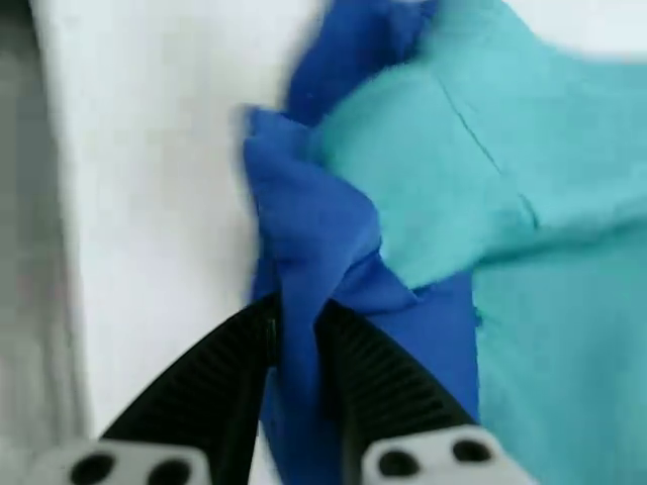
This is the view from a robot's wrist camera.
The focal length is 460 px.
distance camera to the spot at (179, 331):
253 millimetres
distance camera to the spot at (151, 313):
257 millimetres
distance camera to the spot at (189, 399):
90 millimetres
